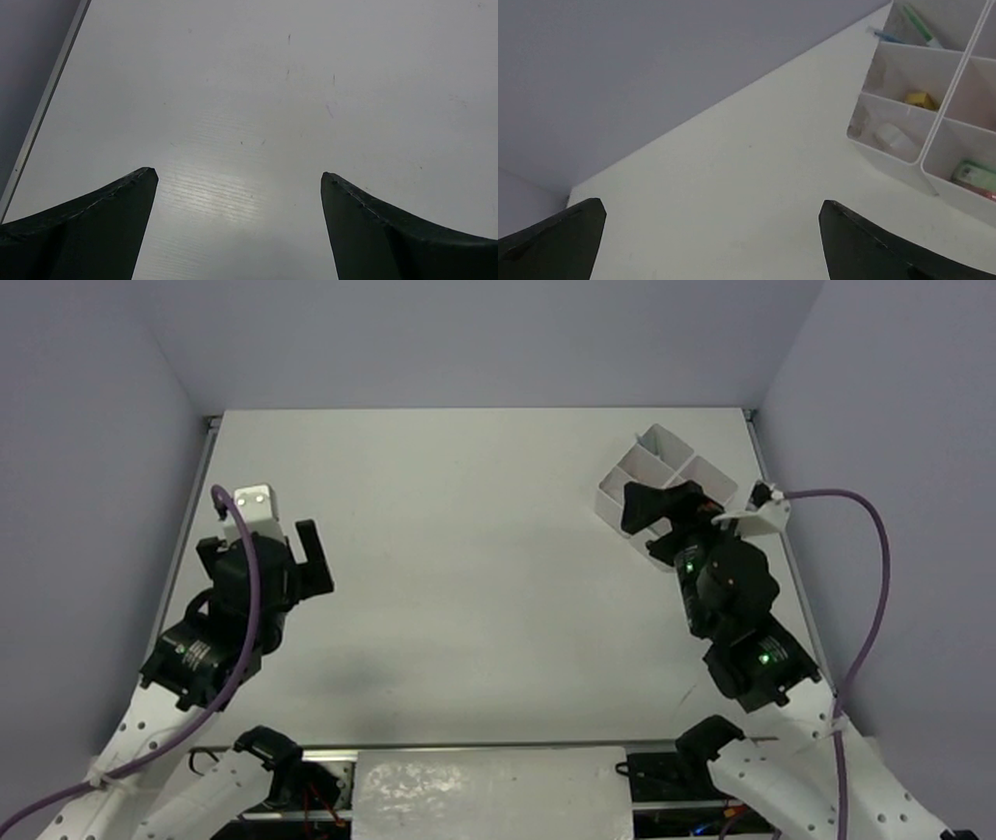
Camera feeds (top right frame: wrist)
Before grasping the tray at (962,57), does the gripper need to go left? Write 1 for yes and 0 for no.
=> 0
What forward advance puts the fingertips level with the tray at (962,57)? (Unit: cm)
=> 19.5
